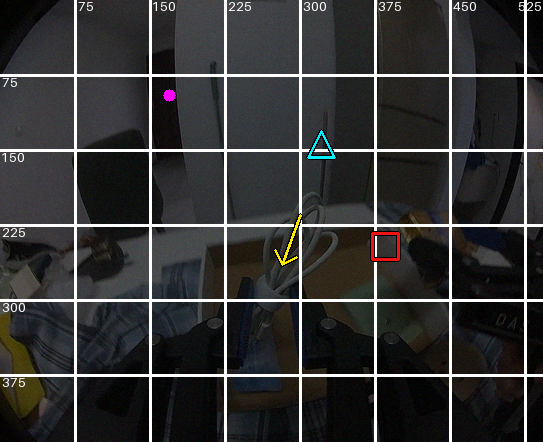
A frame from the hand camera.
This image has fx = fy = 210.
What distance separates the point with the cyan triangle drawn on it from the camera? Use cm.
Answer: 126.1 cm
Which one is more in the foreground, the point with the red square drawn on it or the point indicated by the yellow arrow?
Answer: the point indicated by the yellow arrow
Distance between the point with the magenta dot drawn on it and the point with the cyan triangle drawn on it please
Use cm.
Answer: 318.9 cm
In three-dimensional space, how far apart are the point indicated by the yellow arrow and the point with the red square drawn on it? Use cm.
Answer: 21.3 cm
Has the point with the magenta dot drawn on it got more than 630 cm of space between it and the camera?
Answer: nope
